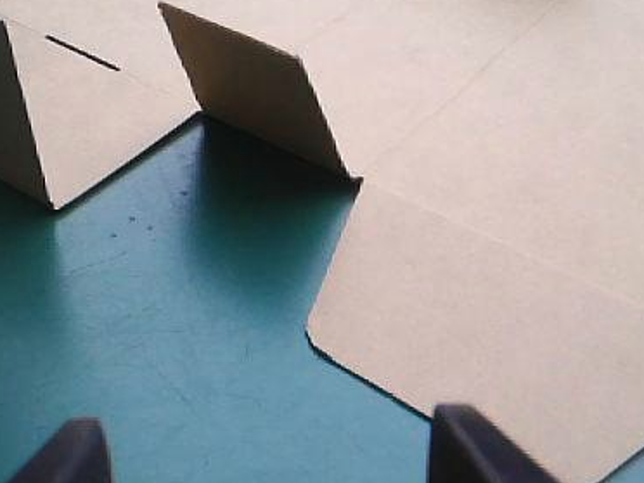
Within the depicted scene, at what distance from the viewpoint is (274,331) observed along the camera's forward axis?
350mm

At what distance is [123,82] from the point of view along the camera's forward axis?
471 mm

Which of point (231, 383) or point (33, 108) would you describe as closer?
point (231, 383)

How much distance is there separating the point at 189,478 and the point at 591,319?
0.178 m

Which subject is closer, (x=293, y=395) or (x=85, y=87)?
(x=293, y=395)

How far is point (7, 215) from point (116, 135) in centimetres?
7.4

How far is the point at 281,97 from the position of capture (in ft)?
1.266

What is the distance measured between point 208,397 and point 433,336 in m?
0.095

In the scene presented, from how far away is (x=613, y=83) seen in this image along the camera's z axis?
1.621ft

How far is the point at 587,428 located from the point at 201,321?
0.505ft

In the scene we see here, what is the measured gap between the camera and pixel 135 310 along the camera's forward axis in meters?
0.353

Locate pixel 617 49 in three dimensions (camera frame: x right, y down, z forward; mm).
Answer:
(172, -113, 521)

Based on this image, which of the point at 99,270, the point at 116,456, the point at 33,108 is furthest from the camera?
the point at 33,108

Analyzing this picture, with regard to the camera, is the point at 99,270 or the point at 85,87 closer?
the point at 99,270

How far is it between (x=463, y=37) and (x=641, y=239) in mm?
182

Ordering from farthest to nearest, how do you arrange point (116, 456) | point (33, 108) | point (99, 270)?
point (33, 108)
point (99, 270)
point (116, 456)

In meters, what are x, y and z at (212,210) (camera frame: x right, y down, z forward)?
(-0.052, -0.015, 0.402)

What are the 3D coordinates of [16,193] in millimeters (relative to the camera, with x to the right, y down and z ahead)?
(-146, -23, 401)

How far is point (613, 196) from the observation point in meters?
0.422

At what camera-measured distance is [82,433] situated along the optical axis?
0.355 ft

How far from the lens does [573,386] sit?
0.338 metres

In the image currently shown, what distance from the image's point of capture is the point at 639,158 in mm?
445

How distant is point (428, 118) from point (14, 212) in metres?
0.218
